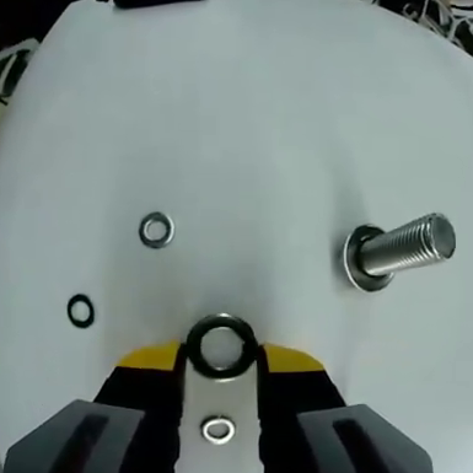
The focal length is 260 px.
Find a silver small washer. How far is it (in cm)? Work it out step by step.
Location: (156, 229)
Opposite edges: (157, 211), (157, 248)
Apparent size = 248 − 211 = 37 px
Real size ≈ 2.0 cm
Depth = focal length × real size ÷ apparent size = 260 × 2.0 ÷ 37 = 14.1 cm
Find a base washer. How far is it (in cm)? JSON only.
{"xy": [354, 263], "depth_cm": 11.5}
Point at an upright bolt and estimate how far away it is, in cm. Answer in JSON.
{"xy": [399, 246], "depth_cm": 8.4}
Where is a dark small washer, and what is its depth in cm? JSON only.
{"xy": [80, 310], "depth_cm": 12.7}
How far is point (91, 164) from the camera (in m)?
0.147
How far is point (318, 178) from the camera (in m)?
0.142
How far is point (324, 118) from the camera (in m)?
0.153
